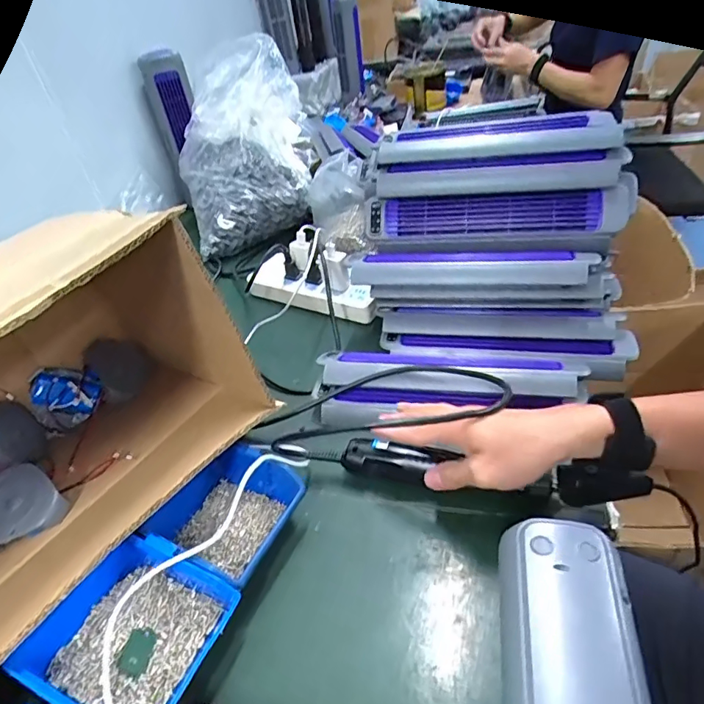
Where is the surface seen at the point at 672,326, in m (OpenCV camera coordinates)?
(0.660, -0.052, 1.006)

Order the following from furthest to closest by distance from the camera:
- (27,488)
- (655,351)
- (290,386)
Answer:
1. (655,351)
2. (290,386)
3. (27,488)

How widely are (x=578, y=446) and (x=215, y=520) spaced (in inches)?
13.41

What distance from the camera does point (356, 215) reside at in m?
0.85

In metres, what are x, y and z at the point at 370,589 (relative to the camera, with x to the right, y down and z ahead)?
(0.016, 0.206, 0.423)

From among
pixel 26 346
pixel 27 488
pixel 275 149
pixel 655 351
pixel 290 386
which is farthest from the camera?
pixel 655 351

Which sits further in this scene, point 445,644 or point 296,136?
point 296,136

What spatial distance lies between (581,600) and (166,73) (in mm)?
1082

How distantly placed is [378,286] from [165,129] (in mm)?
707

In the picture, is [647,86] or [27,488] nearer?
[27,488]

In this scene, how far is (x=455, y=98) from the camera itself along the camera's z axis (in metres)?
1.38

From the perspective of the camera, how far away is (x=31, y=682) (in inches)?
13.38

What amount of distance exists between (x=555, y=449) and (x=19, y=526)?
18.92 inches

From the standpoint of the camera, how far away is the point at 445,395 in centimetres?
54.5

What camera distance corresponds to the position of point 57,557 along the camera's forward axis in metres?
0.43

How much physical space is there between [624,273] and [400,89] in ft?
2.68

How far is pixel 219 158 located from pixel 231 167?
4.4 centimetres

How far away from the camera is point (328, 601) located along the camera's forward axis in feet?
1.37

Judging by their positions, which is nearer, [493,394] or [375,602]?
[375,602]

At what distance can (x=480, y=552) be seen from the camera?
0.44m

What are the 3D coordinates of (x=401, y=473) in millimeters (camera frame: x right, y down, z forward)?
(49, 120, 482)

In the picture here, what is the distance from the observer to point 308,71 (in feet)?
5.14

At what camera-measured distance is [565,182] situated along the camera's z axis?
558 mm
